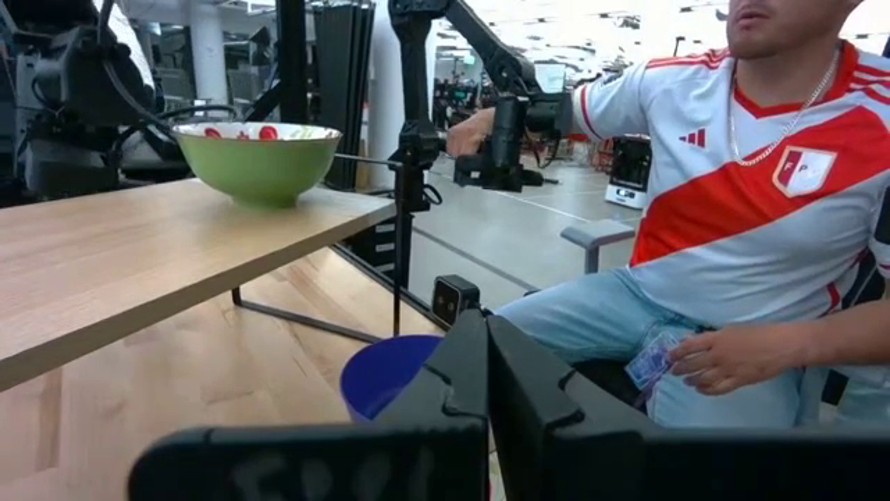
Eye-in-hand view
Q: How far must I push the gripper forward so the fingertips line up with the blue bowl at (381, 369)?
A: About 195 mm
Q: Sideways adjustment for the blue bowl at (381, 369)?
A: 62 mm left
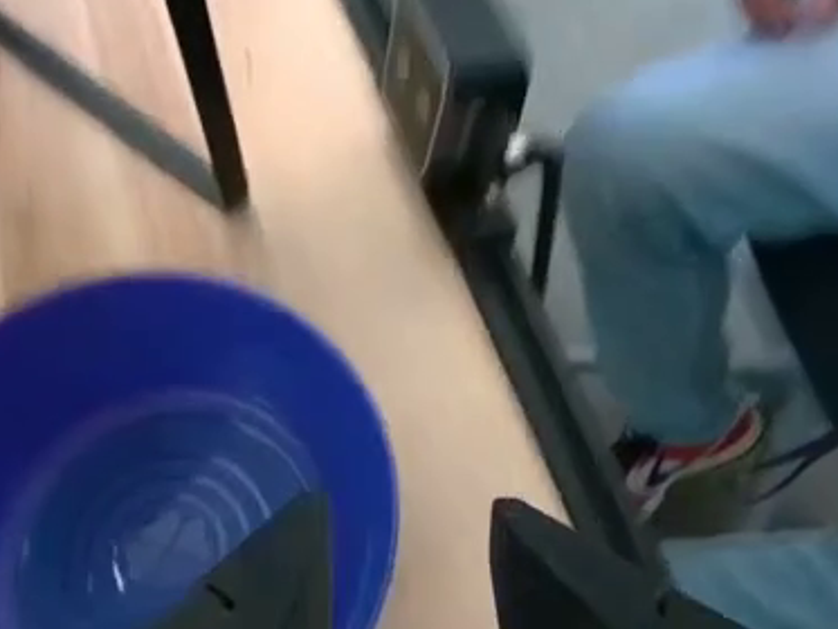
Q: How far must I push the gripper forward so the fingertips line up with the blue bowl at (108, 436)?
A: About 87 mm
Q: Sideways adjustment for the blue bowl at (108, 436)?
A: 77 mm left
